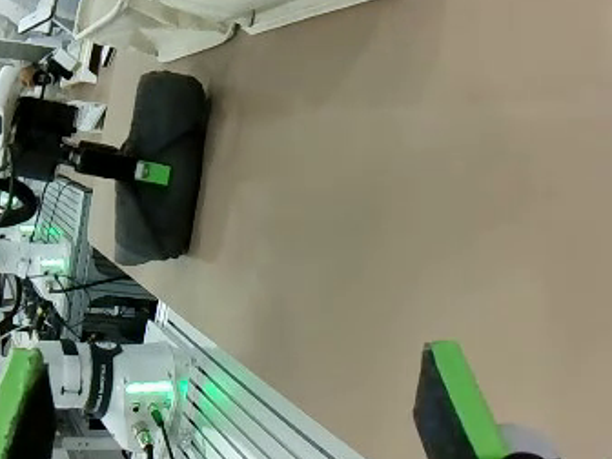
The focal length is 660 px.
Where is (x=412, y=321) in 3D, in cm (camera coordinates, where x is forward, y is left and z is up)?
(40.5, -6.7, -5.8)

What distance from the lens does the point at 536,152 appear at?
336 mm

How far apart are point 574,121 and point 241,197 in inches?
14.89

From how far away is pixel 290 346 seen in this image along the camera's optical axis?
521 mm

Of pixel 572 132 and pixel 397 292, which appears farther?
pixel 397 292

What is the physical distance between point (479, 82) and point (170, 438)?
85.6 cm

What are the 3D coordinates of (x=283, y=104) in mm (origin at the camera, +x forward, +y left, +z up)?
(585, 20, 112)

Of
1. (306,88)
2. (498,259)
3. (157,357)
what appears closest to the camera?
(498,259)

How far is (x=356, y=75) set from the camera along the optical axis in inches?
19.26

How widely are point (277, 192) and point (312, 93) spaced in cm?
9.2

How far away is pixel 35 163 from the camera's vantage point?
682 millimetres

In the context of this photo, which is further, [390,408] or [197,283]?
[197,283]

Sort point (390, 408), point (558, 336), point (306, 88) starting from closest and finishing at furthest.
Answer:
point (558, 336) → point (390, 408) → point (306, 88)

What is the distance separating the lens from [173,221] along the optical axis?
2.340ft

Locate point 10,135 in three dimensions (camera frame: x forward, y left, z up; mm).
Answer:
(650, 317, 99)

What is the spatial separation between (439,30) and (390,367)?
0.721 ft

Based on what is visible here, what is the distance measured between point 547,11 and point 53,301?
2.039 meters

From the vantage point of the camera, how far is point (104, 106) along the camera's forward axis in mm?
2076

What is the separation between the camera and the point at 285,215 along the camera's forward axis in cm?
55.5

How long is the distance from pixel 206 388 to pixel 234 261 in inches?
16.85

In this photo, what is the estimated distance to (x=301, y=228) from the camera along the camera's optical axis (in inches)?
20.86

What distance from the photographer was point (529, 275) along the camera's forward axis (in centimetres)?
33.2
